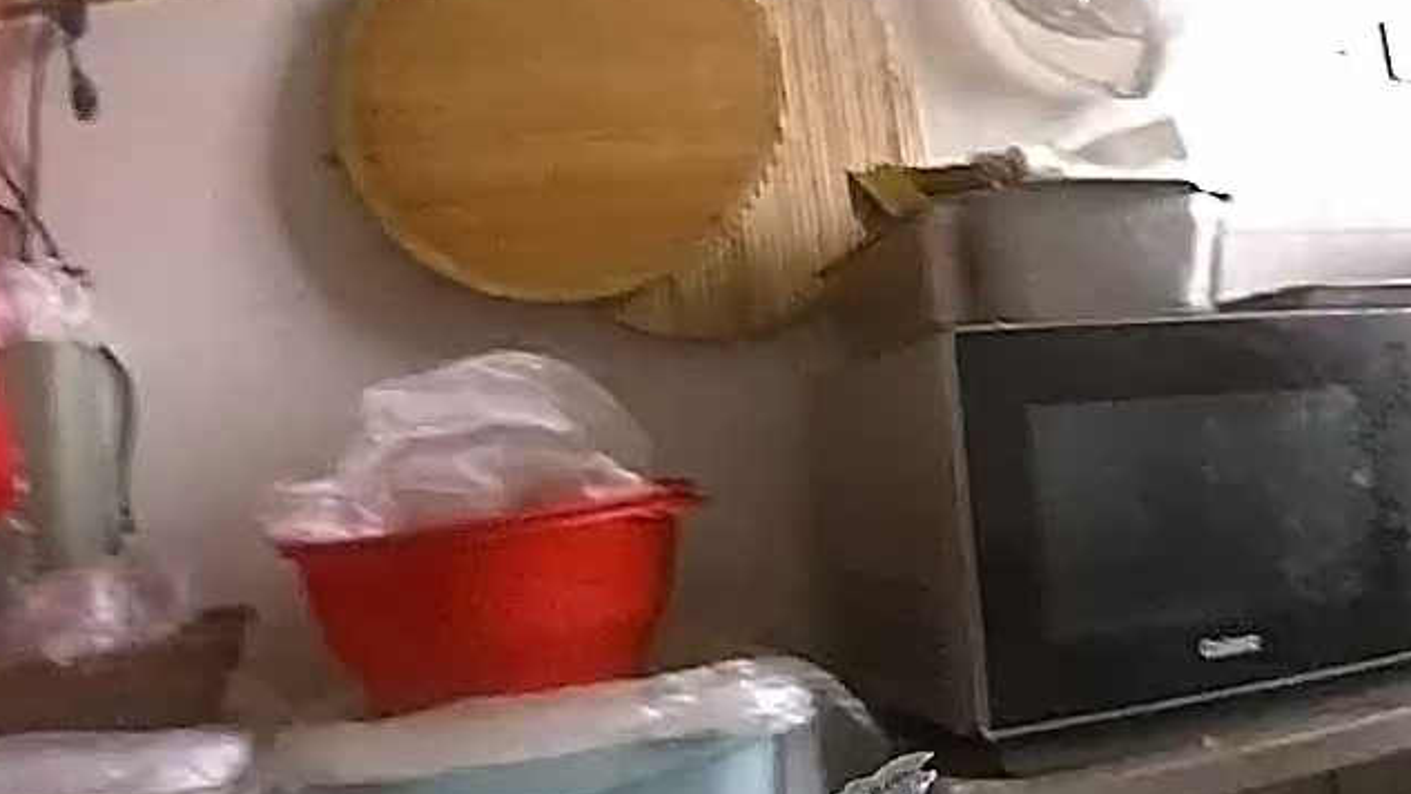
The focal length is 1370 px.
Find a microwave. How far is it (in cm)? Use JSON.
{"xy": [1055, 520], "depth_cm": 85.6}
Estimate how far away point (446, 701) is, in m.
0.825
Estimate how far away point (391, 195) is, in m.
1.051
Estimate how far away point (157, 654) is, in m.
0.791
